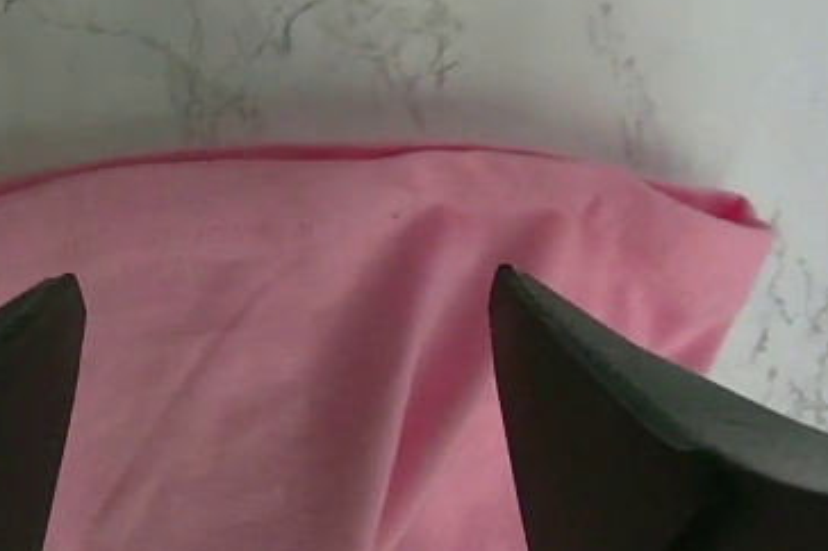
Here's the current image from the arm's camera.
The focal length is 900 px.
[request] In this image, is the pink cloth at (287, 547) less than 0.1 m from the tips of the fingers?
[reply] yes
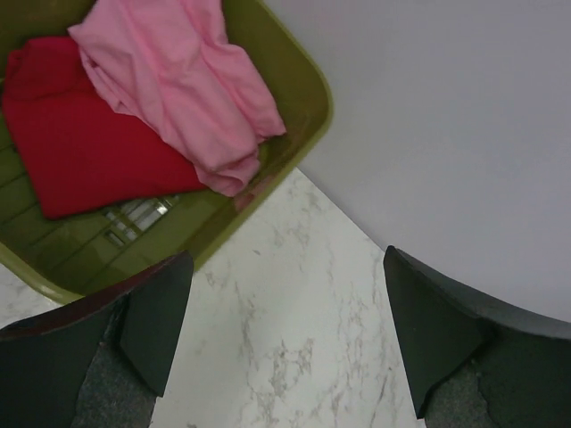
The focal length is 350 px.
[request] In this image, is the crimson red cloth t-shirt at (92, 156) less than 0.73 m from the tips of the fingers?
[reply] yes
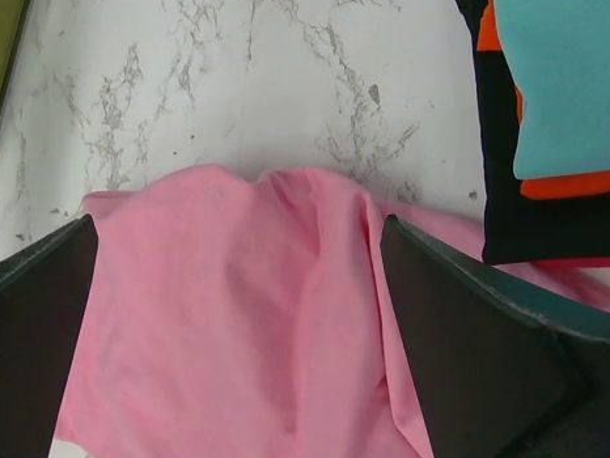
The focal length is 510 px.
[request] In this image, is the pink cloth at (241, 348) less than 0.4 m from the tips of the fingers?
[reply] yes
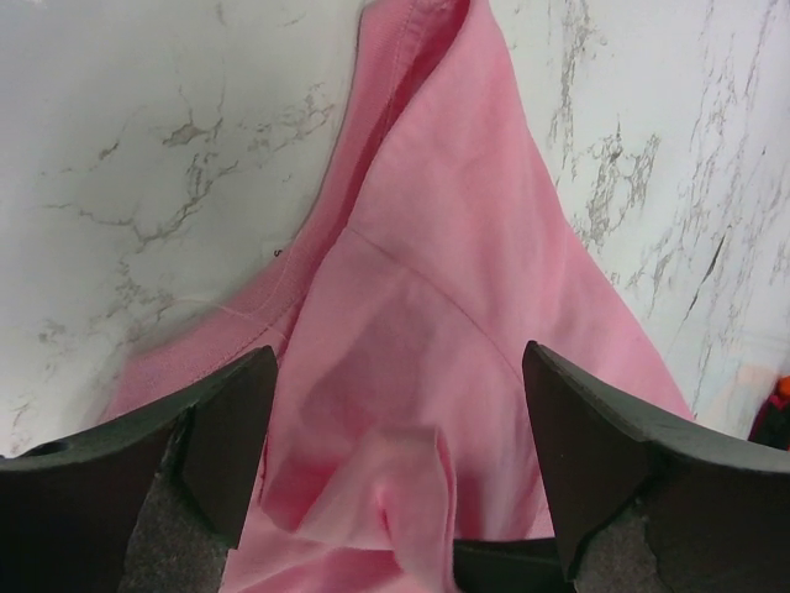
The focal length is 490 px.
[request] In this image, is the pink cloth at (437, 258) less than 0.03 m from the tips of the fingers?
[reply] no
